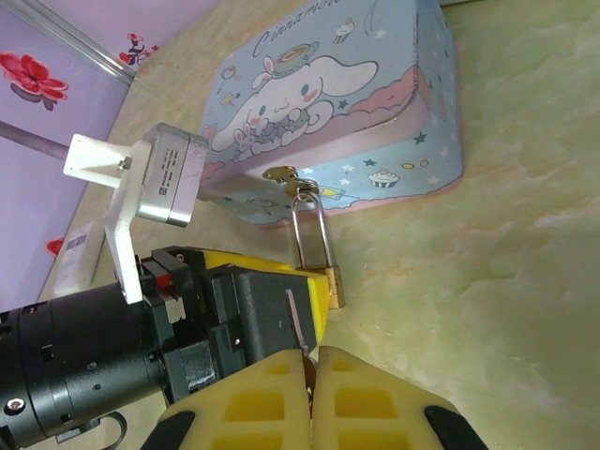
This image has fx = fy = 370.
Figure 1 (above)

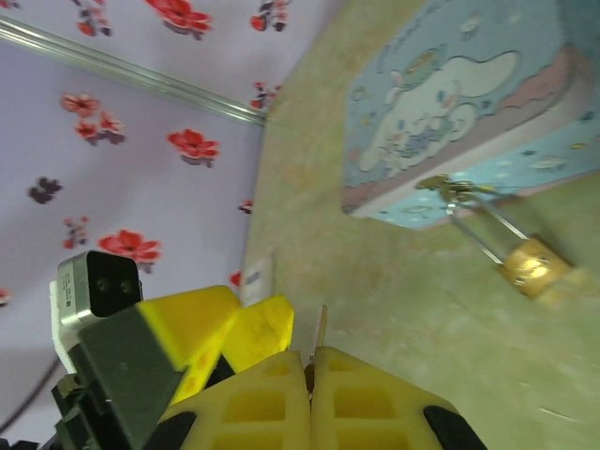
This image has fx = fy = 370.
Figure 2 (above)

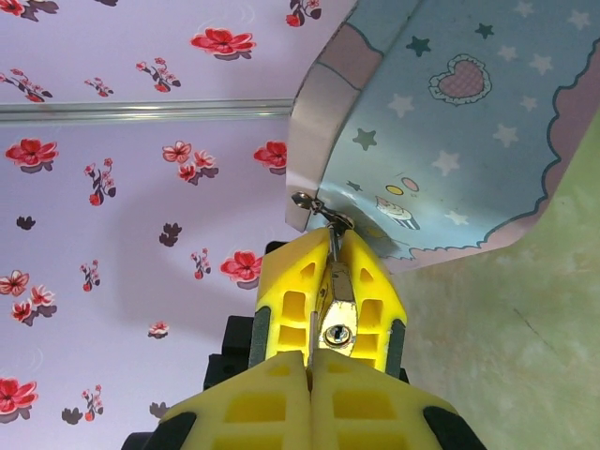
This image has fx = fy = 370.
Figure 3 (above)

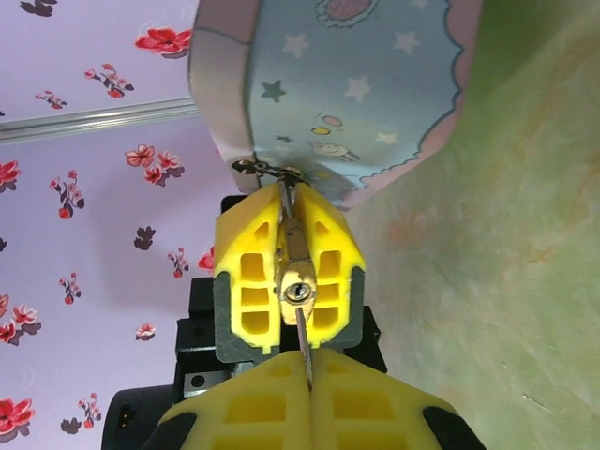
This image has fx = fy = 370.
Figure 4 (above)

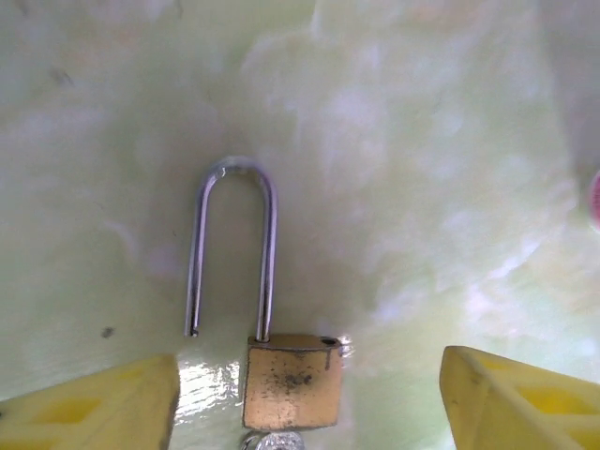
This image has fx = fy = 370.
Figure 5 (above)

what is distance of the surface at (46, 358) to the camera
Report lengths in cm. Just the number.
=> 10.3
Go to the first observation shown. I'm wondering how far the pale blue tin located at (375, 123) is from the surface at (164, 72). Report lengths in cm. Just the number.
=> 60.1
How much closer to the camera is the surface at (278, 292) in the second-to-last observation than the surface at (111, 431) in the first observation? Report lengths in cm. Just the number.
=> 20.2
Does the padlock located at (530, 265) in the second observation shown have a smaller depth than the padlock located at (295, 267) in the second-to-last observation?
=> nope
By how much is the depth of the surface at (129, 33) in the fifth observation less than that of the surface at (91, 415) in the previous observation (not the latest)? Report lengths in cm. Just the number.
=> 67.4
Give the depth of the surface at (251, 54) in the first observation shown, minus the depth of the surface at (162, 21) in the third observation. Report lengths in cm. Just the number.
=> -35.7
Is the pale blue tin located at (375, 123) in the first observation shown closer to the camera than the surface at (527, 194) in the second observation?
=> yep
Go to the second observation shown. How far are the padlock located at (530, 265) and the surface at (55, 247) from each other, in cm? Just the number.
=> 77.4
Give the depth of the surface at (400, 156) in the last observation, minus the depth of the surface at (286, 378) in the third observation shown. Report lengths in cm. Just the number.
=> 4.7
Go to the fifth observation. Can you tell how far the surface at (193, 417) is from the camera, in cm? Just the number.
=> 11.5
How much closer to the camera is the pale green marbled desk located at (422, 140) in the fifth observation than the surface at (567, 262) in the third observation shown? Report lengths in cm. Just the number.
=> 5.2
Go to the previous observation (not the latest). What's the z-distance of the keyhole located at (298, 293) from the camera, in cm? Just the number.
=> 12.3
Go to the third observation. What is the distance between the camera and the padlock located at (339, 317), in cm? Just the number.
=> 13.4
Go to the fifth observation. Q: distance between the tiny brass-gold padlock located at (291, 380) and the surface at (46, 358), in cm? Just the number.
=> 7.1
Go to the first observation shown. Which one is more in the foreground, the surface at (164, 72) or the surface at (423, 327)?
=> surface at (423, 327)
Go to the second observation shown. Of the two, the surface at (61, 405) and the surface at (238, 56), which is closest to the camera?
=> surface at (61, 405)
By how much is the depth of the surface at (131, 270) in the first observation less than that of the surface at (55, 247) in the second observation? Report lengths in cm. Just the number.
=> 54.4
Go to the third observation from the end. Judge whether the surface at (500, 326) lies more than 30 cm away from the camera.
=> nope
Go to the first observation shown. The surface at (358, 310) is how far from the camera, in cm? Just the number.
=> 21.9
